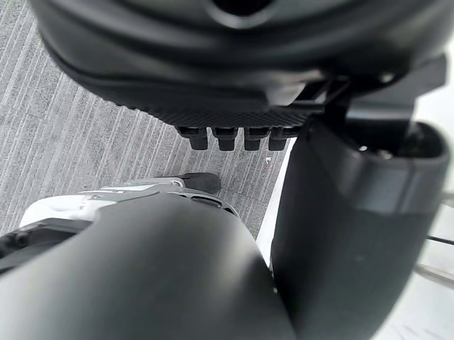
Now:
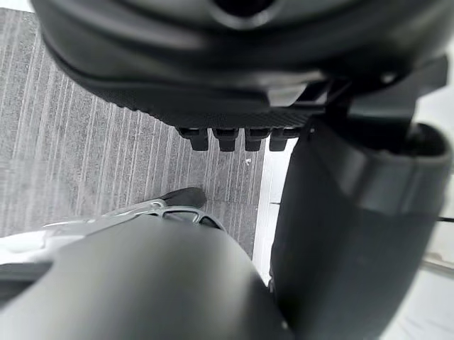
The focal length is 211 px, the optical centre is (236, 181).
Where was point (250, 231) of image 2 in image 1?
[254, 227]
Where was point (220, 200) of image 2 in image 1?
[233, 191]
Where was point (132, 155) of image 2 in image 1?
[160, 130]
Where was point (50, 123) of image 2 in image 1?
hidden
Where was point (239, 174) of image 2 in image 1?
[256, 170]
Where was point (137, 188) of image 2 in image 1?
[159, 162]
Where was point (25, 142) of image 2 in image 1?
[63, 97]
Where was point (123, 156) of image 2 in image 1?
[152, 129]
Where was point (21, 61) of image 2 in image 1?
hidden
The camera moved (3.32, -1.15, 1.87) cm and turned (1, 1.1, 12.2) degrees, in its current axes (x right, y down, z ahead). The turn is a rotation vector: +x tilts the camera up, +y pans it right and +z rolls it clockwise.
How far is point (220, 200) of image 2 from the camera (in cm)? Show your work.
Match in image 1: (233, 191)
Lens distortion: small
Without the rotation = (233, 191) rotated by (-1, -1.1, -12.2) degrees = (232, 196)
Disparity in x = 232 - 220 = 12 px
Pixels from centre = 232 - 236 = -4 px
Depth = (focal length * move right - pixels from centre * move ahead) / disparity = (211 * 3.32 - (-4) * 1.87) / 12 = (700.52 - (-7.48)) / 12 = 708 / 12 = 59.0 cm
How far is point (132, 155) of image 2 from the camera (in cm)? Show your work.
Match in image 1: (160, 130)
Lens distortion: small
Without the rotation = (160, 130) rotated by (-1, -1.1, -12.2) degrees = (147, 151)
Disparity in x = 147 - 132 = 15 px
Pixels from centre = 147 - 236 = -89 px
Depth = (focal length * move right - pixels from centre * move ahead) / disparity = (211 * 3.32 - (-89) * 1.87) / 15 = (700.52 - (-166.43)) / 15 = 866.95 / 15 = 57.8 cm
